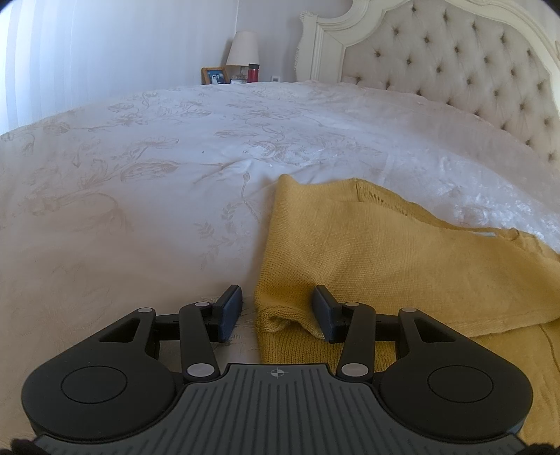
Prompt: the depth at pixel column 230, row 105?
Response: approx. 51.8 cm

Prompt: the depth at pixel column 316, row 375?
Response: approx. 5.9 cm

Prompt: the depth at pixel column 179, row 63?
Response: approx. 117.2 cm

